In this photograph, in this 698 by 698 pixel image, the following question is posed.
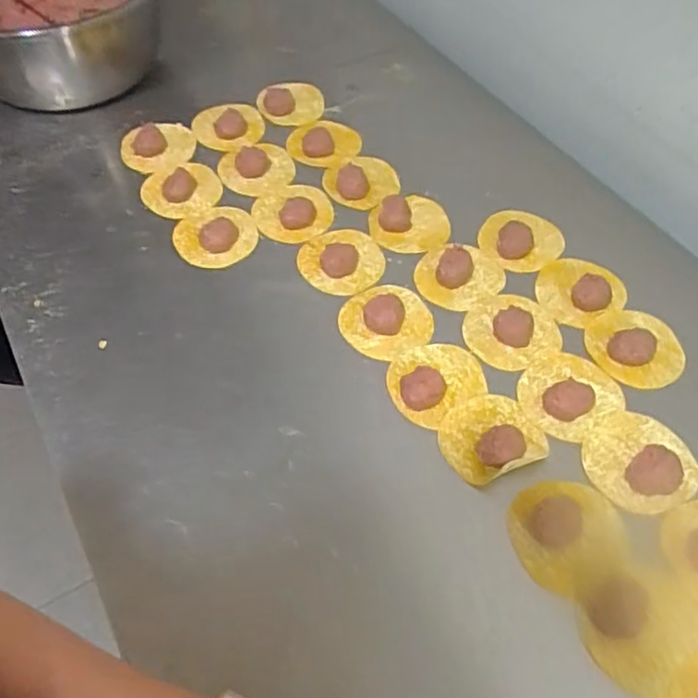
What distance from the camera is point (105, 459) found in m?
0.505

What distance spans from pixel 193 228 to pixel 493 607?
0.448 m

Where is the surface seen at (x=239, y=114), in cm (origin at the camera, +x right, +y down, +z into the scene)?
(-12.7, -27.3, 74.6)

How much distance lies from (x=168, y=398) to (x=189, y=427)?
0.034 meters

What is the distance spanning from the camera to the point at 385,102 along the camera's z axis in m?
0.787

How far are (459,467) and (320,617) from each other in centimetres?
15.2

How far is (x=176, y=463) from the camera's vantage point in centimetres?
50.5

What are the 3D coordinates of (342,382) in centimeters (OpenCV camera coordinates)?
(-0.5, 2.9, 55.6)

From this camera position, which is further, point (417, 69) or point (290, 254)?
point (417, 69)

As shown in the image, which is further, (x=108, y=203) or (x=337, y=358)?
(x=108, y=203)

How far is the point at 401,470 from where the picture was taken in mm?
505

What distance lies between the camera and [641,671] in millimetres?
413

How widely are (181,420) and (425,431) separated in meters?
0.200

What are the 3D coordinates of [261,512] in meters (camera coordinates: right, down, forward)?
(-0.066, 0.124, 0.486)

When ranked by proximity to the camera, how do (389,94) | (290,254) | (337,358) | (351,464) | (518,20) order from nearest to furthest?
(351,464), (337,358), (290,254), (389,94), (518,20)

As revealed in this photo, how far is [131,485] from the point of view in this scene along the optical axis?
0.492 metres

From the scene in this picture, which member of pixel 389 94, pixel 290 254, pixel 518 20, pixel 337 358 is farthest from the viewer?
pixel 518 20

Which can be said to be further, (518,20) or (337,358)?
(518,20)

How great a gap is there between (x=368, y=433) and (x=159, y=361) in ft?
0.639

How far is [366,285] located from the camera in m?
0.611

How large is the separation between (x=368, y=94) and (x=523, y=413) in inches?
18.10

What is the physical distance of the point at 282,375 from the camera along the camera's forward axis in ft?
1.846

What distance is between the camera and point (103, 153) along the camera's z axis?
742mm
